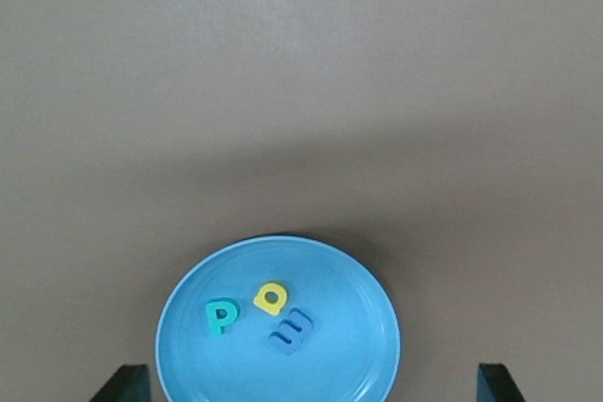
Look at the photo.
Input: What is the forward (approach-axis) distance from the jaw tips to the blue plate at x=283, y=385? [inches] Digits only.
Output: 11.7
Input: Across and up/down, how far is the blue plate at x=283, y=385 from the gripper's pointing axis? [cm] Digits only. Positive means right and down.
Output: (-4.7, 15.3)
